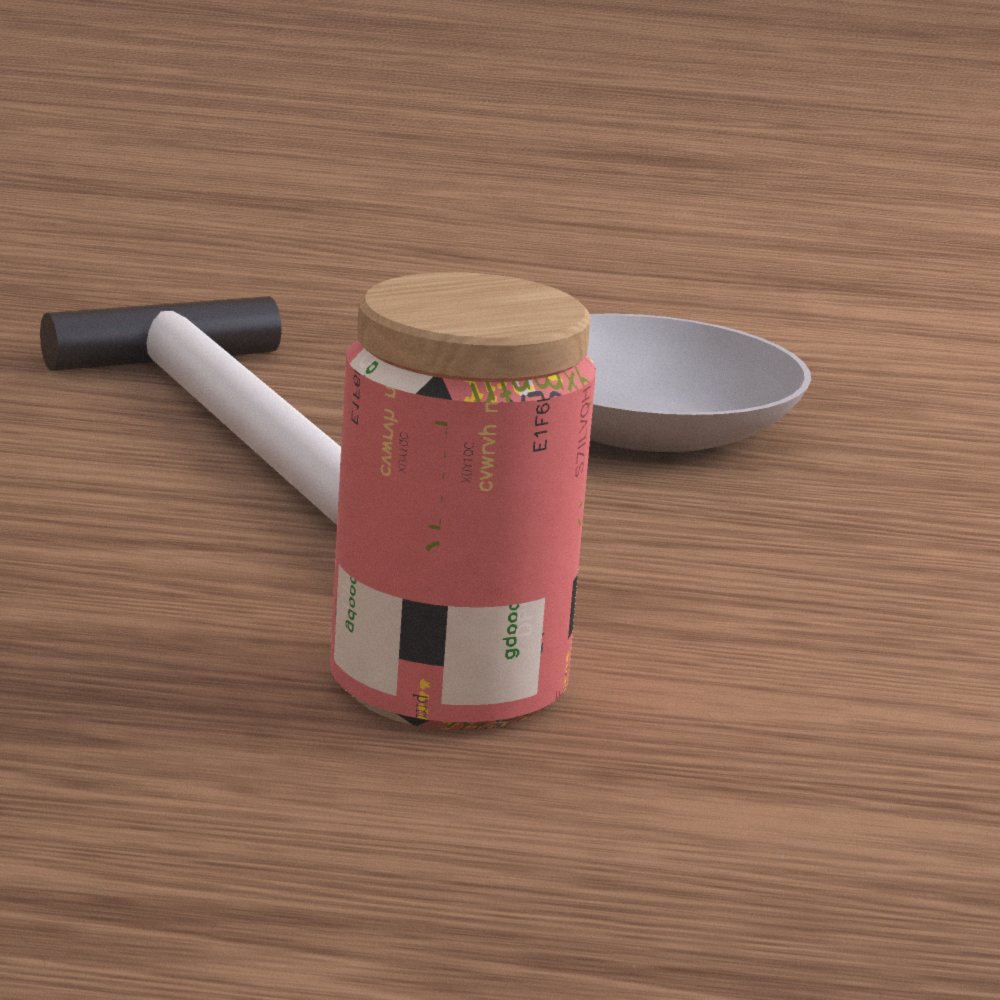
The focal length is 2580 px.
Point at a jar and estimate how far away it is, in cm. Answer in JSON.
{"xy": [461, 498], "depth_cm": 83.6}
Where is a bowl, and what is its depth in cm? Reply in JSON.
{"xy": [686, 382], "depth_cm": 121.4}
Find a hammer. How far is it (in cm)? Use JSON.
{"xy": [207, 374], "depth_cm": 113.7}
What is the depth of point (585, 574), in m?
1.008
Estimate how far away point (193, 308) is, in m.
1.210
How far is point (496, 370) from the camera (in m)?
0.824
